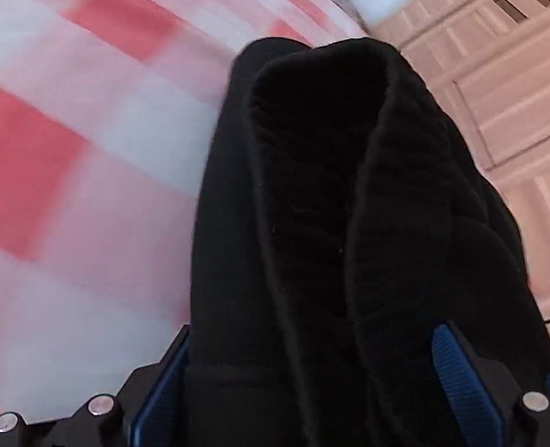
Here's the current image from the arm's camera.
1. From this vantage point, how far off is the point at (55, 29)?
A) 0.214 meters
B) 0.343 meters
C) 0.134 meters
C) 0.134 meters
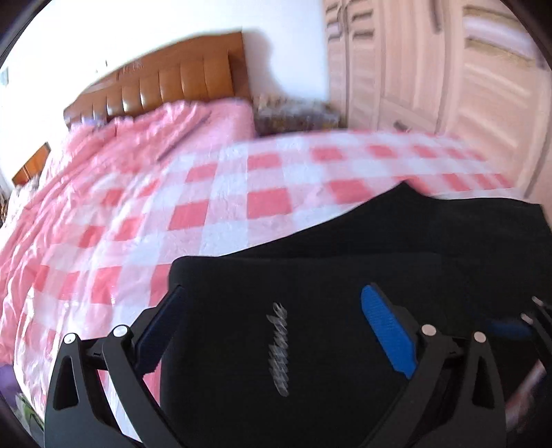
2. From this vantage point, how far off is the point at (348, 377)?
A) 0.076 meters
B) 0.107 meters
B) 0.107 meters
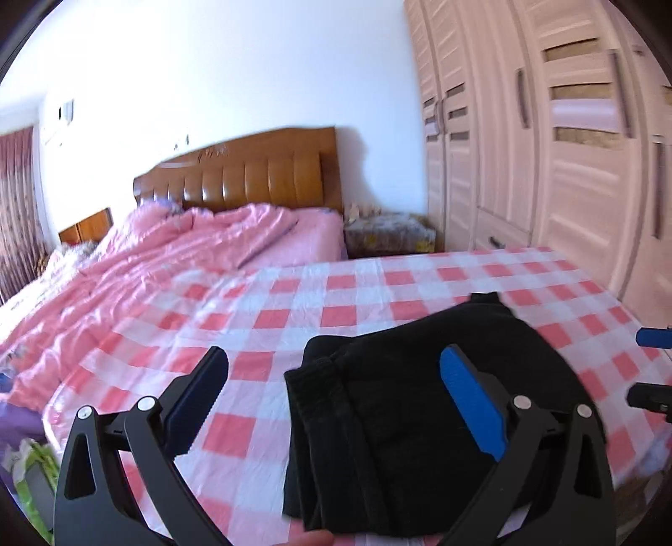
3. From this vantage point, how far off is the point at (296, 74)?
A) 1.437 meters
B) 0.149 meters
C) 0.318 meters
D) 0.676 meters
A) 1.437 meters
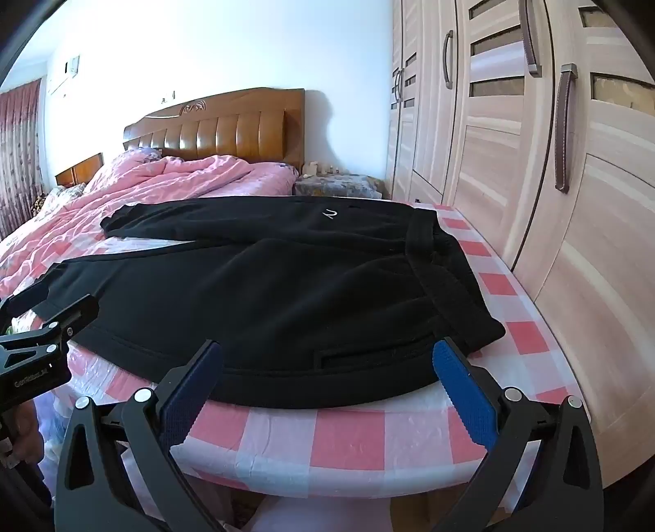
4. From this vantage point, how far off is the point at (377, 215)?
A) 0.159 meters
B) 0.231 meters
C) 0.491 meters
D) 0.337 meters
C) 0.491 meters
